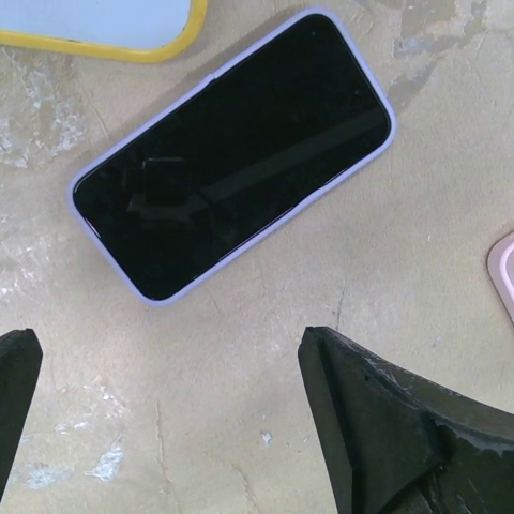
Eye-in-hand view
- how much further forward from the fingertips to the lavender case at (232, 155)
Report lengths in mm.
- 98 mm
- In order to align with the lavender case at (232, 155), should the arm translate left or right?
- right
